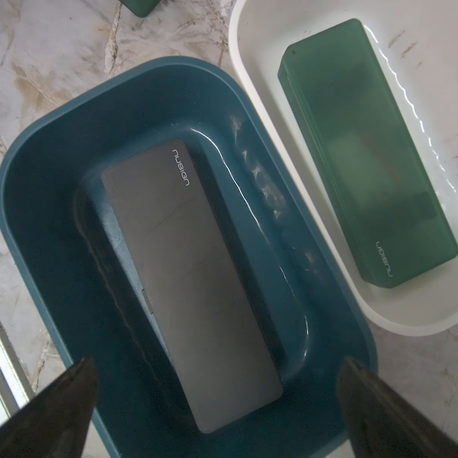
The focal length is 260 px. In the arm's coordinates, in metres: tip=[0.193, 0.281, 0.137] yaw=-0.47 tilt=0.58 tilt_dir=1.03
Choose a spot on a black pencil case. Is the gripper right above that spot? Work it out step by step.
Black pencil case: pixel (194, 285)
Where the gripper would land: (214, 316)
Offset right in the picture: about -0.015 m
Offset up in the picture: about 0.021 m
Picture right, in the arm's axes = (cos(yaw), sin(yaw)) = (cos(-0.47), sin(-0.47)) = (0.892, -0.453)
Picture up, in the arm's axes = (-sin(yaw), cos(yaw)) = (0.453, 0.892)
Move = offset right * picture right + offset up * picture up = -0.015 * (0.892, -0.453) + 0.021 * (0.453, 0.892) = (-0.004, 0.026) m
New position = tip + move = (0.193, 0.281) + (-0.004, 0.026) = (0.189, 0.307) m
Length of the move = sqrt((-0.004)^2 + 0.026^2) = 0.026 m
Lined up (within 0.02 m)? 0.026 >= 0.02, so no
